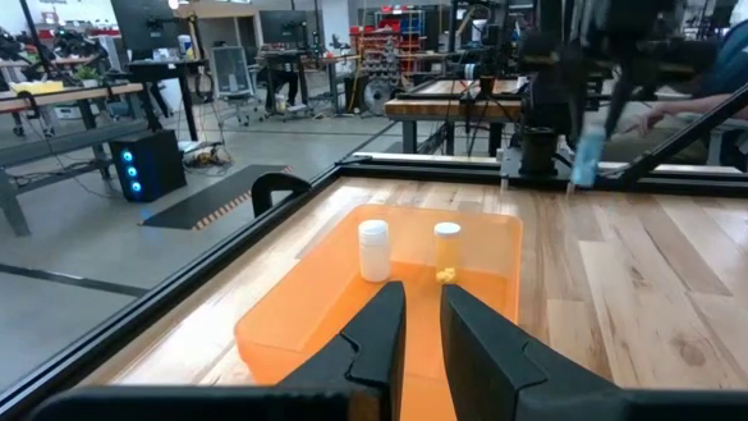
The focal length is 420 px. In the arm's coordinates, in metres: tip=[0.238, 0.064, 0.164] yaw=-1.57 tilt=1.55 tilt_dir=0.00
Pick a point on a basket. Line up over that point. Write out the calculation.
Basket: at (298, 321)
Going straight down, the gripper lands: below the picture
Offset right in the picture: about -0.100 m
Offset up in the picture: about 0.220 m
Picture right, in the arm's axes = (cos(yaw), sin(yaw)) = (cos(-1.57), sin(-1.57)) = (0.001, -1.000)
Picture up, in the arm's axes = (-sin(yaw), cos(yaw)) = (1.000, 0.001)
Move = offset right * picture right + offset up * picture up = -0.100 * (0.001, -1.000) + 0.220 * (1.000, 0.001) = (0.220, 0.100) m
Goal = tip + move = (0.238, 0.064) + (0.220, 0.100) = (0.458, 0.164) m
Length of the move = sqrt(0.220^2 + 0.100^2) = 0.242 m
Lined up before moving (within 0.02 m)? 0.242 >= 0.02, so no
